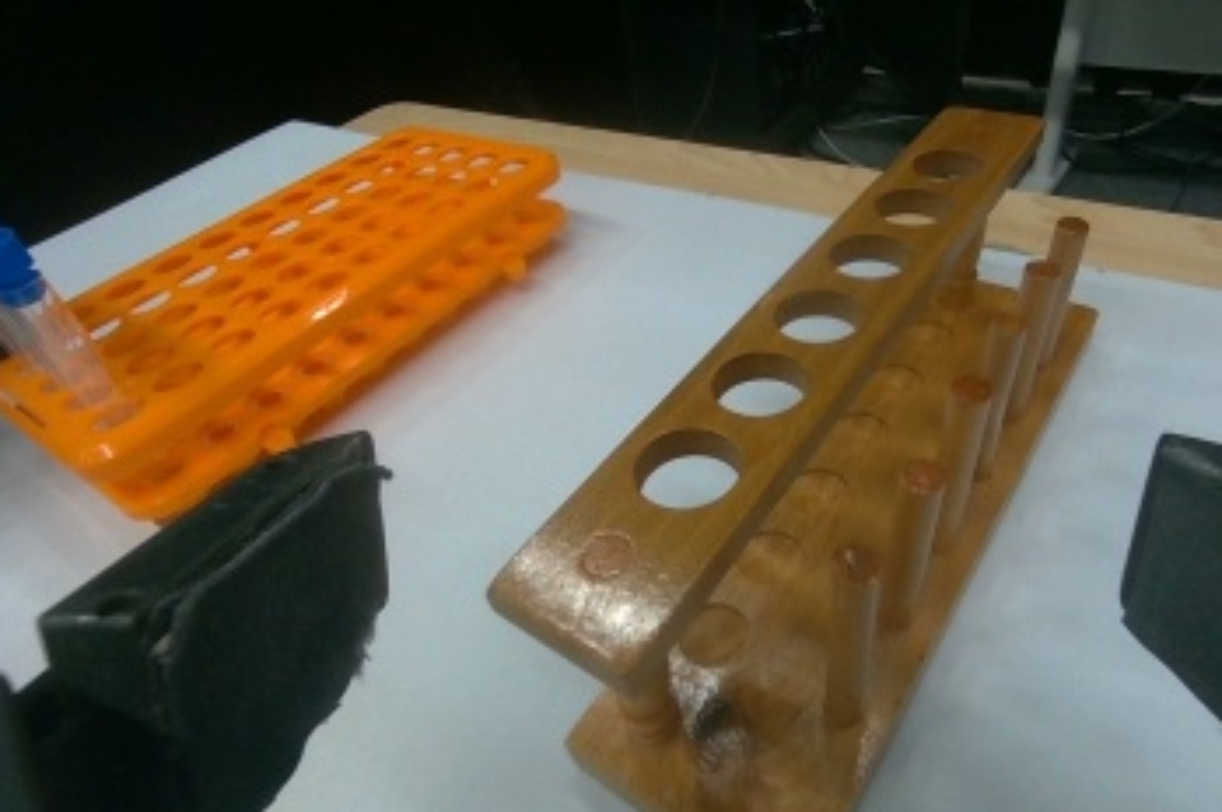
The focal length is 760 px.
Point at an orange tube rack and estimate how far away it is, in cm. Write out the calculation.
Location: (250, 323)
Opposite edges: (49, 453), (541, 151)
Apparent span = √((541 − 49)² + (453 − 151)²) = 577 px
Actual span ≈ 24.1 cm
Depth = focal length × actual span / apparent span = 760 × 24.1 / 577 = 31.7 cm
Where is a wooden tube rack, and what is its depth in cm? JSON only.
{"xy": [754, 645], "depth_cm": 20.5}
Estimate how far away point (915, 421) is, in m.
0.258
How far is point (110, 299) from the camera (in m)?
0.333
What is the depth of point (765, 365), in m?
0.186
